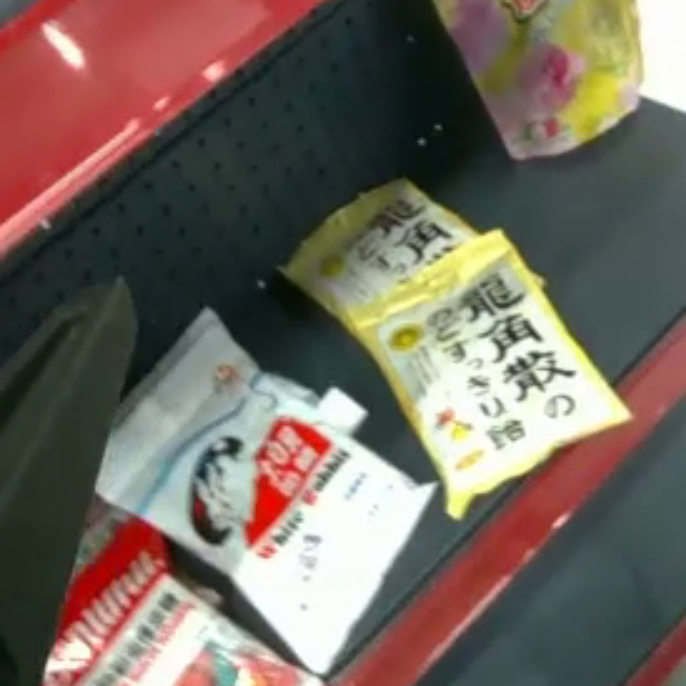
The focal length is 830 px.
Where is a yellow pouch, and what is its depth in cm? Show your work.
Position in the image: (504, 394)
Edge pixels: (407, 412), (559, 323)
Size in the image = √((559 − 407)² + (412 − 323)²) = 176 px
Real size ≈ 12.1 cm
Distance from the camera = focal length × real size / size in the image = 830 × 12.1 / 176 = 57.1 cm
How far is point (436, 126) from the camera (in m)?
0.732
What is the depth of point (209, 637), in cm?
51.5
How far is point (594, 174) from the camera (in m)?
0.677
